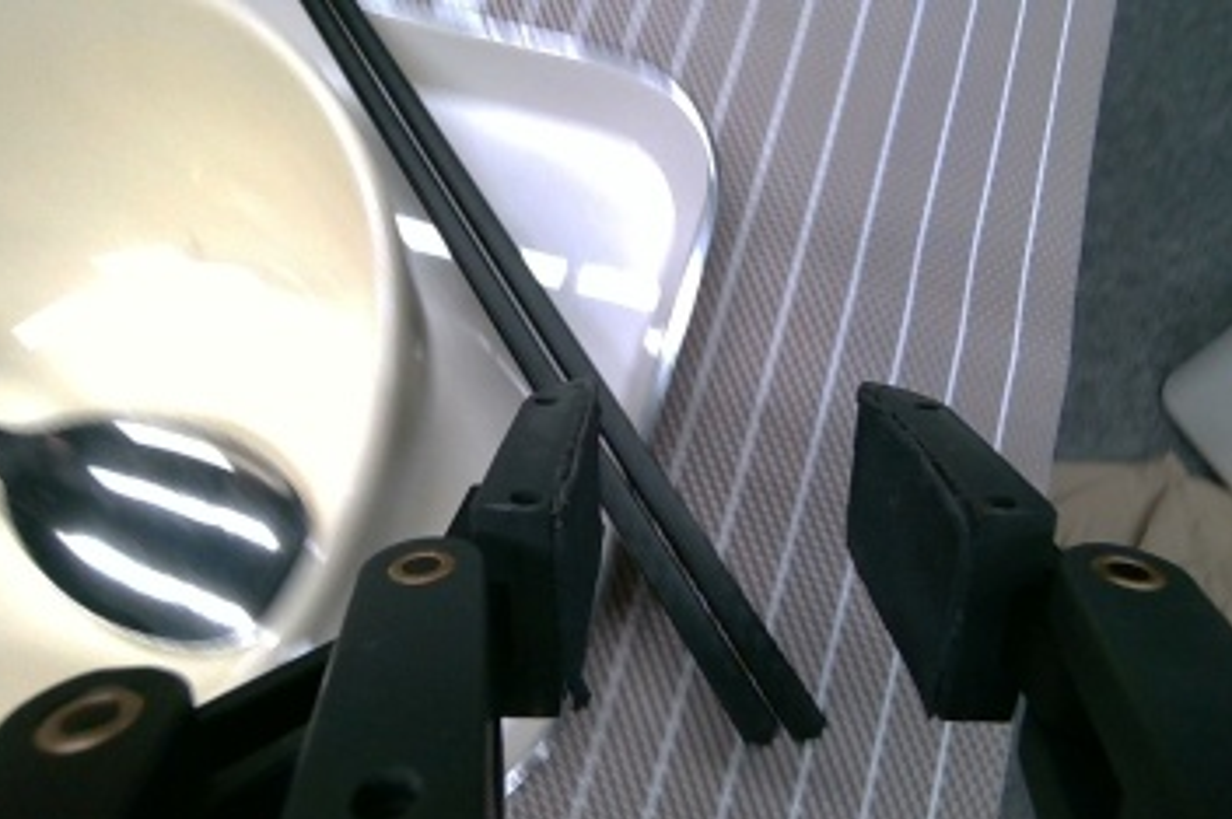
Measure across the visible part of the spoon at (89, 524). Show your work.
Physical span ≈ 3.0 cm
Edge pixels: (58, 587), (141, 421)
Span in the image = √((141 - 58)² + (587 - 421)²) = 186 px
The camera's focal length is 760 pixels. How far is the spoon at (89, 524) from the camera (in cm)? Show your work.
Distance from the camera = focal length × physical span / span in the image = 760 × 3.0 / 186 = 12.3 cm
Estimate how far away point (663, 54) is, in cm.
17.8
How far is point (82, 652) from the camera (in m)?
0.14
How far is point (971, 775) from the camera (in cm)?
14.4
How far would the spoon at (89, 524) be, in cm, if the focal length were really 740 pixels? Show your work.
Distance from the camera = focal length × physical span / span in the image = 740 × 3.0 / 186 = 11.9 cm
